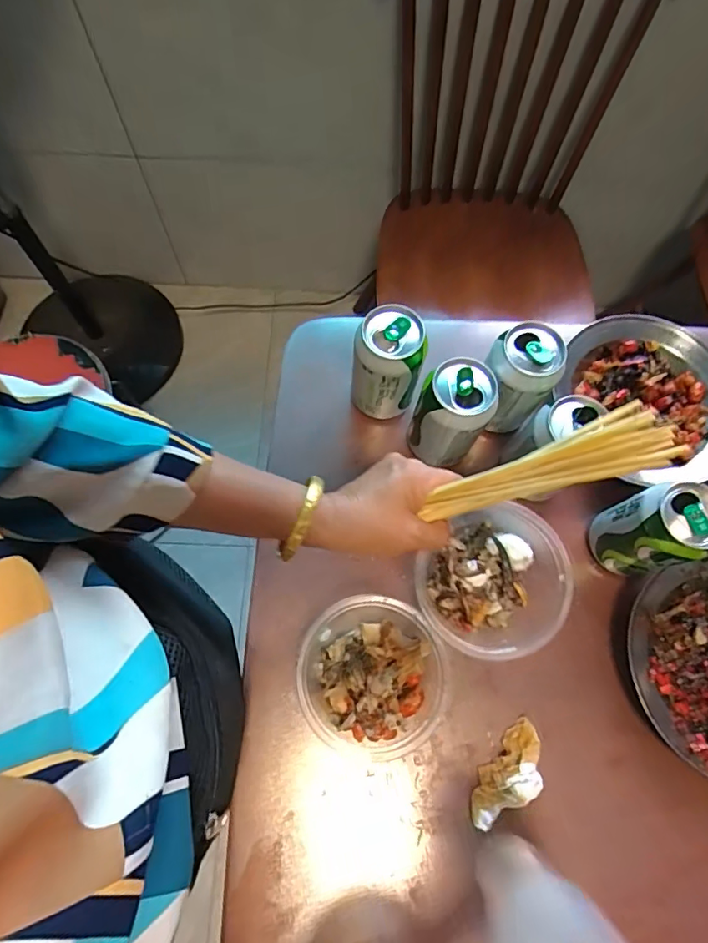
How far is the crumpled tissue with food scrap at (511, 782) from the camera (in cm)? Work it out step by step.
Edges: (540, 739), (474, 828)
True span ≈ 9.0 cm
Span in the image = √((540 - 474)² + (828 - 739)²) = 111 px
Focal length ≈ 520 px
Distance = focal length · true span / span in the image = 520 · 9.0 / 111 = 42.2 cm
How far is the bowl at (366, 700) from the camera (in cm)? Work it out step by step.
Edges: (373, 595), (373, 761)
True span ≈ 13.8 cm
Span in the image = 761 - 595 = 166 px
Distance = focal length · true span / span in the image = 520 · 13.8 / 166 = 43.2 cm
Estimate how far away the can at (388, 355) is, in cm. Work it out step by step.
Edges: (393, 304), (386, 420)
True span ≈ 10.9 cm
Span in the image = √((393 - 386)² + (420 - 304)²) = 116 px
Distance = focal length · true span / span in the image = 520 · 10.9 / 116 = 48.9 cm
